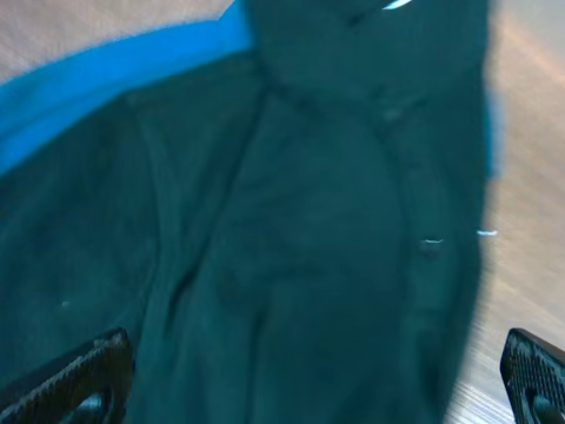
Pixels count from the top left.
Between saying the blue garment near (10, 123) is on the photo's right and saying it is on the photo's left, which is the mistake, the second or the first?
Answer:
the first
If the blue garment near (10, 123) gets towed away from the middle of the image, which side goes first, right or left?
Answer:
left
